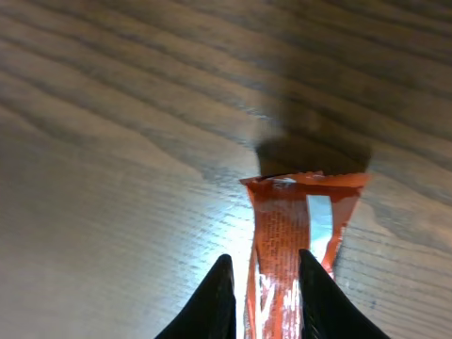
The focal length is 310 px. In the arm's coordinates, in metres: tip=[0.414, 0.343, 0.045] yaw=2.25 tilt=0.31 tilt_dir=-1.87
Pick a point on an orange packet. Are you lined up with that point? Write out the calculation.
Orange packet: at (288, 217)
Spot straight below the gripper: (267, 251)
Offset right in the image ≈ 0.008 m
Offset up in the image ≈ 0.014 m
Image right, in the arm's axes = (cos(yaw), sin(yaw)) = (cos(2.25), sin(2.25)) = (-0.628, 0.778)
Image up, in the arm's axes = (-sin(yaw), cos(yaw)) = (-0.778, -0.628)
Move = offset right * image right + offset up * image up = 0.008 * (-0.628, 0.778) + 0.014 * (-0.778, -0.628) = (-0.016, -0.003) m
New position = tip + move = (0.414, 0.343) + (-0.016, -0.003) = (0.398, 0.340) m
Distance to move = sqrt((-0.016)^2 + (-0.003)^2) = 0.016 m
Lined up (within 0.02 m)? 0.016 < 0.02, so yes
